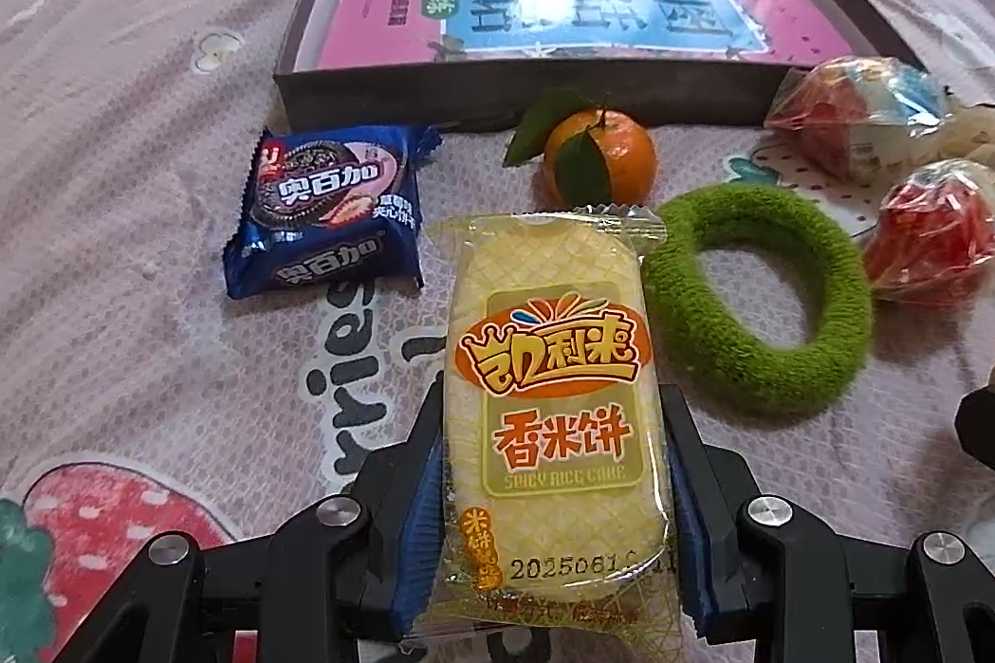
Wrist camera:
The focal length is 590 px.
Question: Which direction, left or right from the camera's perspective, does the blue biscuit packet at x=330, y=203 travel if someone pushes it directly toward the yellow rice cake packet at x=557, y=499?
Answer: right

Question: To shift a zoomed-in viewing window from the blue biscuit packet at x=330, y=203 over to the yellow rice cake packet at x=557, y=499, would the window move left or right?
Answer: right

